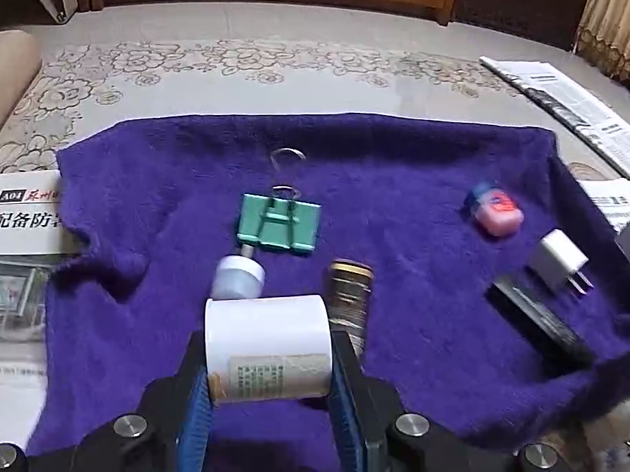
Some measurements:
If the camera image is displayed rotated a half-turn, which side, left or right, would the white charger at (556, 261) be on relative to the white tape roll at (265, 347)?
left
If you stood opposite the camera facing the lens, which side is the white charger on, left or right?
left
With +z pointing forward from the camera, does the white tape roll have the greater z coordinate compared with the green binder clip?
no
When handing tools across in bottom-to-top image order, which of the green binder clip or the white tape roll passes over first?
the white tape roll
